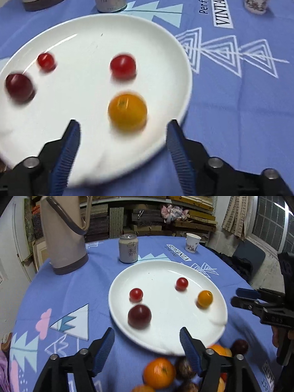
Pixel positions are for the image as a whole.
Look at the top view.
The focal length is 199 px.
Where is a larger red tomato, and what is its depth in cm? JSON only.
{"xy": [123, 66], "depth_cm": 22.9}
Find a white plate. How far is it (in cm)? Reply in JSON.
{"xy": [91, 37], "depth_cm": 31.4}
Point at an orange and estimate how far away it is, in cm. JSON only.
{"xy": [128, 111], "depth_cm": 17.5}
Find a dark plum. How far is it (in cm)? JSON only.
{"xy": [18, 86], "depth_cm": 22.5}
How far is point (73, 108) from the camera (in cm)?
22.9
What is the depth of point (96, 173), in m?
0.146
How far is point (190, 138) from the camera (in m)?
0.188
